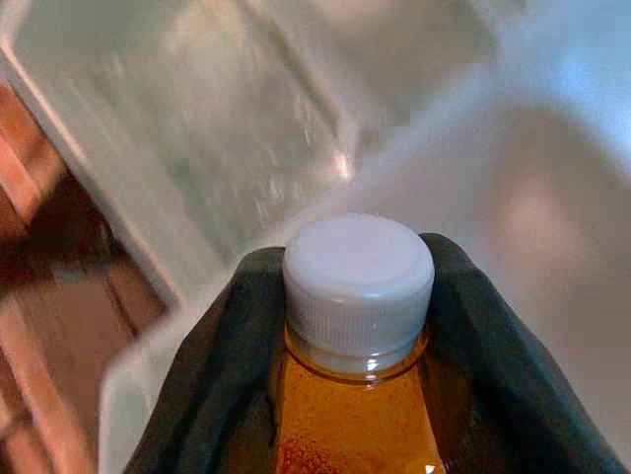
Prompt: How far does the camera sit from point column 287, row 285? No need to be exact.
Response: Around 7 cm.

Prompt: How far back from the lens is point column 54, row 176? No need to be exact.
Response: Around 49 cm.

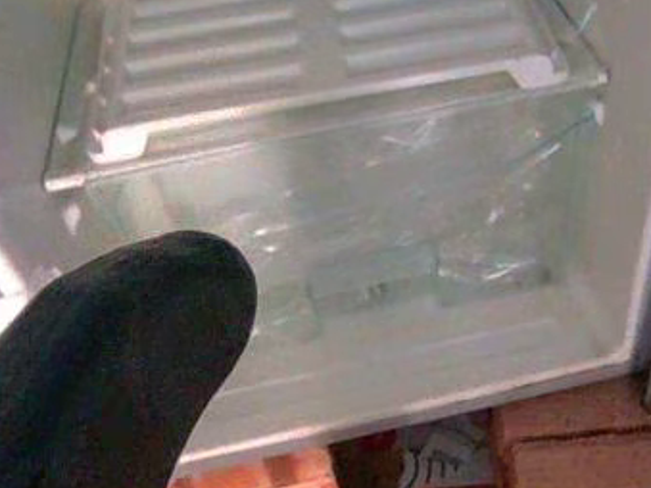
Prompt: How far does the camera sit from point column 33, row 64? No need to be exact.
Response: Around 52 cm.

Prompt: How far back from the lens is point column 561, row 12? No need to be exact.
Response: Around 51 cm.

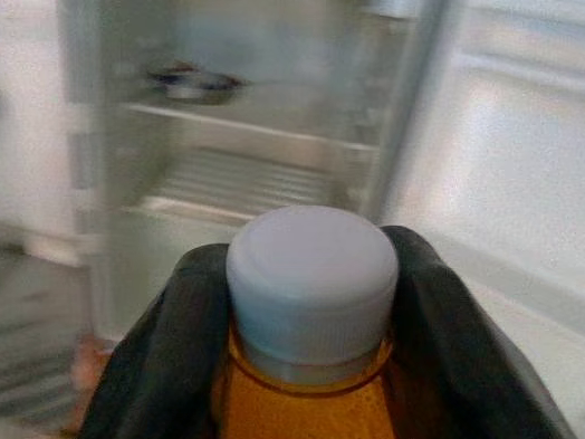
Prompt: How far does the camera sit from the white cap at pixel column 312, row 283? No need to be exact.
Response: Around 7 cm.

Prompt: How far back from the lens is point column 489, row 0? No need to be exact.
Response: Around 35 cm.

